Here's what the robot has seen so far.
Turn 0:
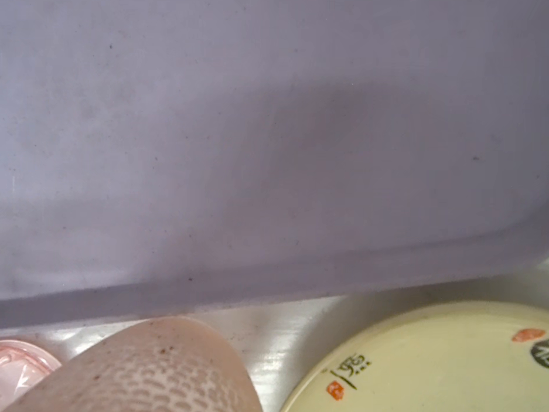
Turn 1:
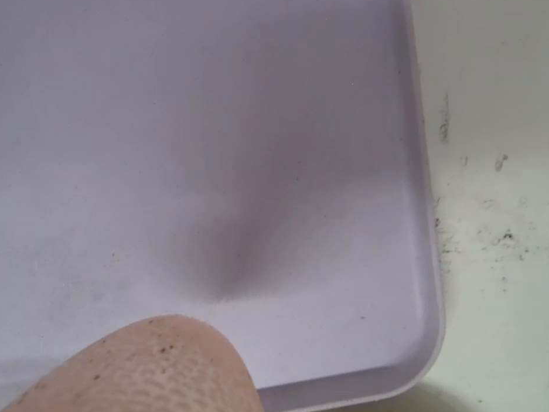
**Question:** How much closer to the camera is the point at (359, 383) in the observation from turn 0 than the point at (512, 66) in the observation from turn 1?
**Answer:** 4.5 centimetres.

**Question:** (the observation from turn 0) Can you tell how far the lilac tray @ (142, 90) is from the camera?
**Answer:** 13.6 centimetres.

